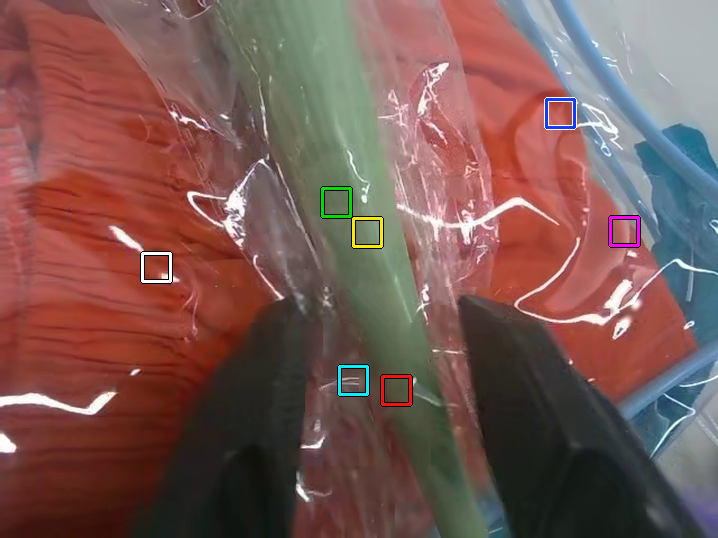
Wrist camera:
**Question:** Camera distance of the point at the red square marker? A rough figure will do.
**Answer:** About 10 centimetres.

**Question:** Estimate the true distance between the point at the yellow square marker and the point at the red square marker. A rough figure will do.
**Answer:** ~4 centimetres

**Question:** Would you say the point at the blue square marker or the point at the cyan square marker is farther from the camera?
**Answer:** The point at the blue square marker, it's more distant.

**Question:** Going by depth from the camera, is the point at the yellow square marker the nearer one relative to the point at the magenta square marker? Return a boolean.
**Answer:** True

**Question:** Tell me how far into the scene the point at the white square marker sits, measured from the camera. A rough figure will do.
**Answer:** Around 9 centimetres.

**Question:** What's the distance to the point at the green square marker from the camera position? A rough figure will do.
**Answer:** Around 9 centimetres.

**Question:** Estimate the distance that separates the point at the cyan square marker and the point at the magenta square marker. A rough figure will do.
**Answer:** About 11 centimetres.

